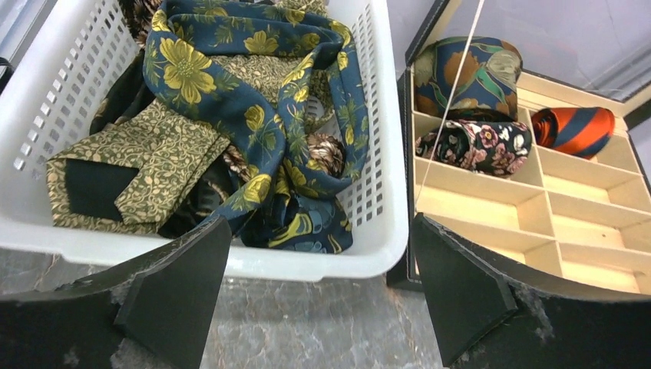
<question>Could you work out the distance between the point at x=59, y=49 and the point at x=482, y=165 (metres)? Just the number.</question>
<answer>0.373</answer>
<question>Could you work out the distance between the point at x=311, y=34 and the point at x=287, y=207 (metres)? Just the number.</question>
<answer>0.232</answer>
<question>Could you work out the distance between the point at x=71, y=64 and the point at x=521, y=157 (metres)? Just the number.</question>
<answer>0.406</answer>
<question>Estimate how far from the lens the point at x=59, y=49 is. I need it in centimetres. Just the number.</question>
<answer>22.9</answer>
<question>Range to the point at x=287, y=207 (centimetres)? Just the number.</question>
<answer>25.6</answer>
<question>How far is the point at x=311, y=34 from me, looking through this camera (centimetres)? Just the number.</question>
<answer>38.6</answer>
